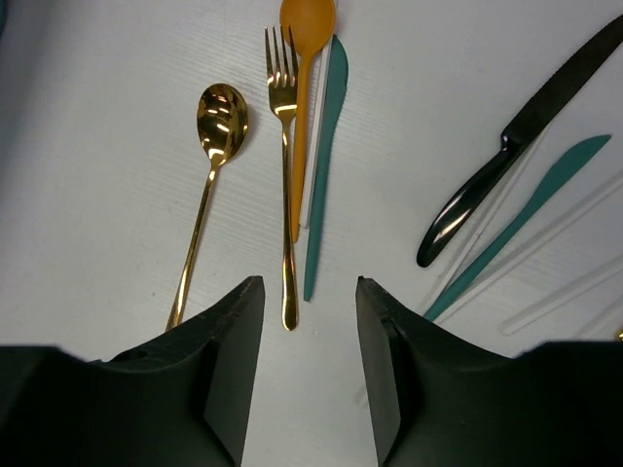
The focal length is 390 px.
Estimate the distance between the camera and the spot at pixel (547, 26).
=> The distance between the lens and the spot at pixel (547, 26) is 246 mm.
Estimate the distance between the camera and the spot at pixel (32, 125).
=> The distance between the lens and the spot at pixel (32, 125) is 308 mm.
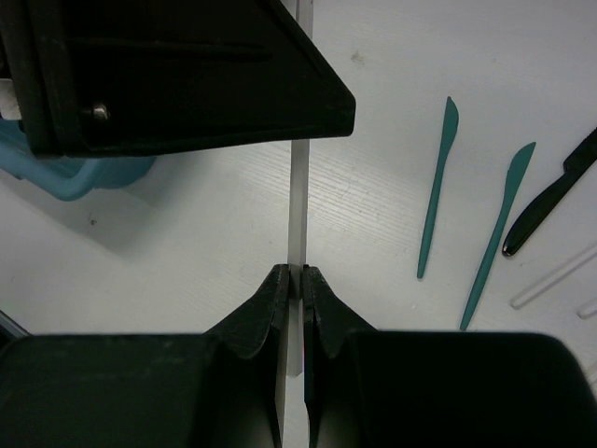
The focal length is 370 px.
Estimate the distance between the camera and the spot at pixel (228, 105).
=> The distance between the lens and the spot at pixel (228, 105) is 100 mm.
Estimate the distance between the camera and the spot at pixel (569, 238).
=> The distance between the lens and the spot at pixel (569, 238) is 310 mm.
